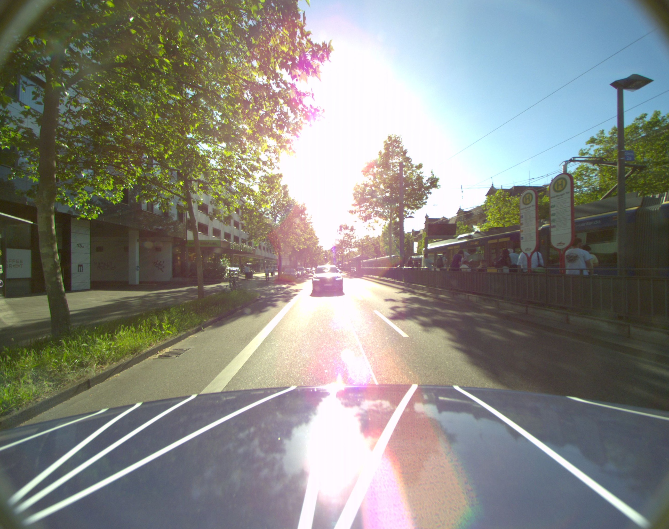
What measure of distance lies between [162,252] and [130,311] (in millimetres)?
16146

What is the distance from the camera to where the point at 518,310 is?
6.29 metres

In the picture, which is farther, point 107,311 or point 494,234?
point 494,234

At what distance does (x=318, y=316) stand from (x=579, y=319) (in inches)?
257

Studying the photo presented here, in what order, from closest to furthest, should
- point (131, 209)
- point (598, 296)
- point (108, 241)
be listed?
point (598, 296), point (131, 209), point (108, 241)

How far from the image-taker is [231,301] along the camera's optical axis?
9642mm

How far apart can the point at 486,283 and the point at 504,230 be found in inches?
250

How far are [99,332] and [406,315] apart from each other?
7.93 m

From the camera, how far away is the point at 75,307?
9382mm

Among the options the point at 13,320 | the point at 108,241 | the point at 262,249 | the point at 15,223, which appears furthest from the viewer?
the point at 262,249

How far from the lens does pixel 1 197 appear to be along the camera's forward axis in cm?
962

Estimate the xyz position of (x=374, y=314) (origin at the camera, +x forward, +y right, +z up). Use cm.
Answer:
(810, 133, -163)

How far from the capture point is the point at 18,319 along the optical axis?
7364 millimetres

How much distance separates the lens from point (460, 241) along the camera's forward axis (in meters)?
16.0

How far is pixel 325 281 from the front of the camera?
13927mm

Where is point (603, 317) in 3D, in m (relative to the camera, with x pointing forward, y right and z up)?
(4.52, 5.15, -0.96)

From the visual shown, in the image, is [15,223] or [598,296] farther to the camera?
[15,223]

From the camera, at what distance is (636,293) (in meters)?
4.04

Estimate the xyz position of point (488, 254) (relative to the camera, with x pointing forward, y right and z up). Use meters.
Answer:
(13.07, 8.52, 0.68)

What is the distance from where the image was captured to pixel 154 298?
12.1 m

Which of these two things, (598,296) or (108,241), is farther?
(108,241)

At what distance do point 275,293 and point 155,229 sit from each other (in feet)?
37.6

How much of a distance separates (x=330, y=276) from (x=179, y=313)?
8945mm
